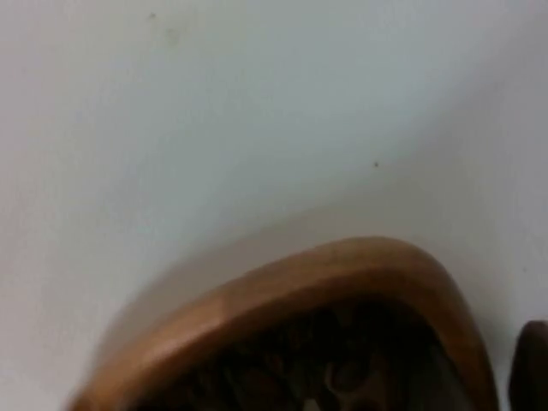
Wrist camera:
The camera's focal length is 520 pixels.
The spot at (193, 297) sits 12.2 centimetres from the camera.
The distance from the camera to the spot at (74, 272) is 12.2 centimetres.
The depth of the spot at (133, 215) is 12.1 centimetres.
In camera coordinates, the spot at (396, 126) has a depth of 11.9 centimetres.
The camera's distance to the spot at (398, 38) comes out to 11.7 centimetres.
